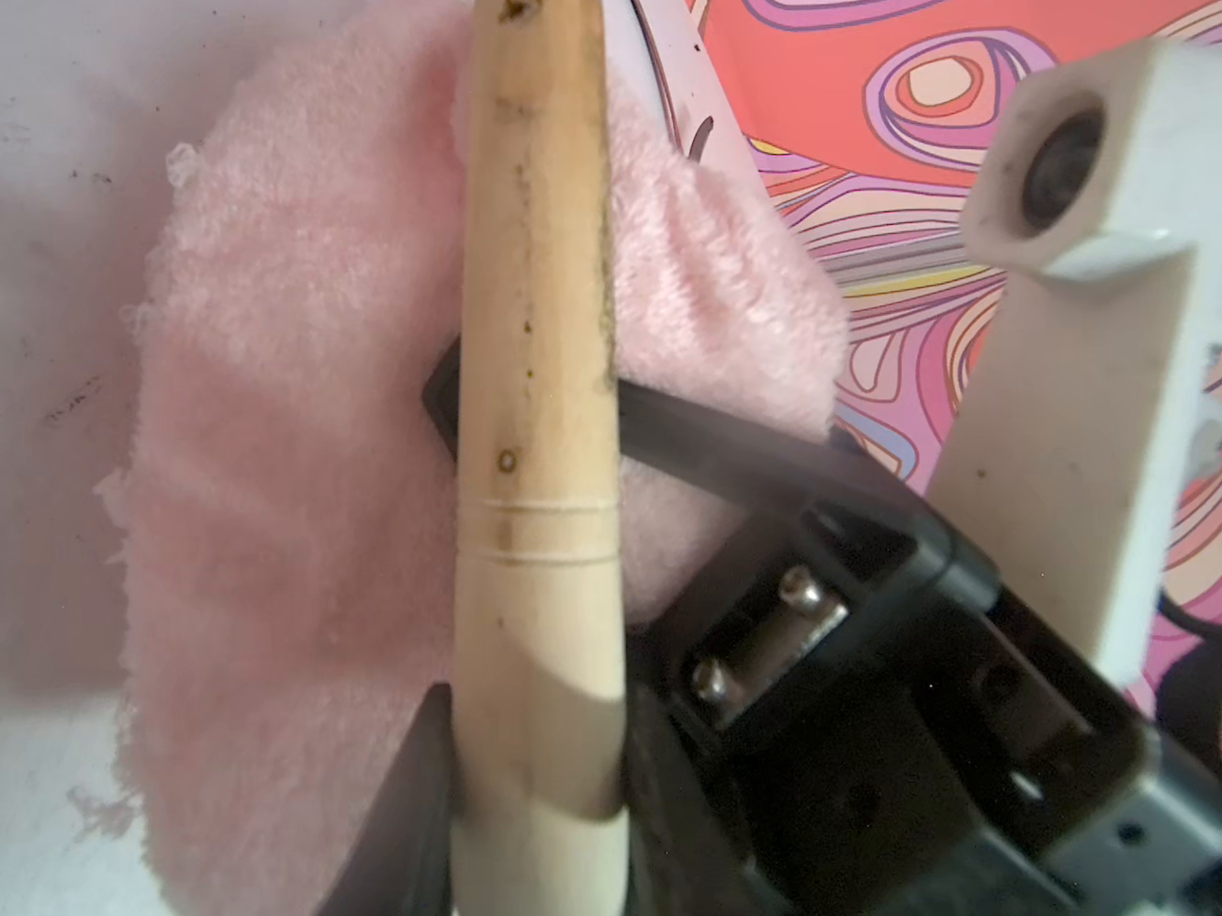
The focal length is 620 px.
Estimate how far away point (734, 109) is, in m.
0.652
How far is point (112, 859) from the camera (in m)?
0.120
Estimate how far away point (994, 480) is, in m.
0.113
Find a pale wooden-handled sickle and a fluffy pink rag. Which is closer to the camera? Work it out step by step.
Pale wooden-handled sickle: pixel (538, 830), depth ≈ 6.9 cm
Fluffy pink rag: pixel (342, 180), depth ≈ 11.1 cm
Comparison: 6.9 < 11.1
Closer: pale wooden-handled sickle
